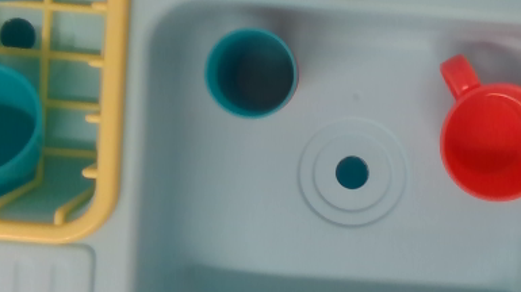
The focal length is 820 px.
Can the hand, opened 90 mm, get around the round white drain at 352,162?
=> yes
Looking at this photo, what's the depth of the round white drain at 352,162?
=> 451 mm
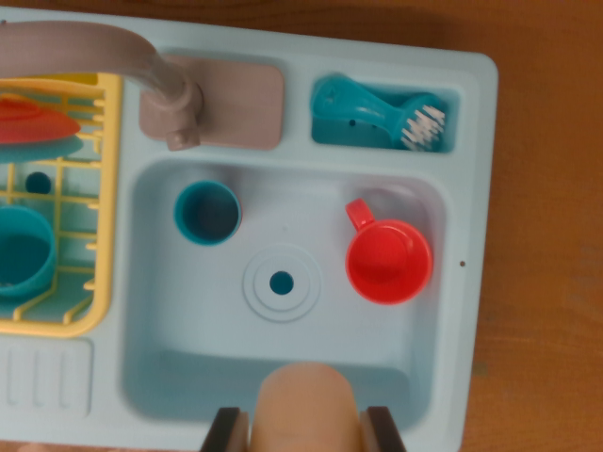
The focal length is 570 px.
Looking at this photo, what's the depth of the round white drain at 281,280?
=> 433 mm
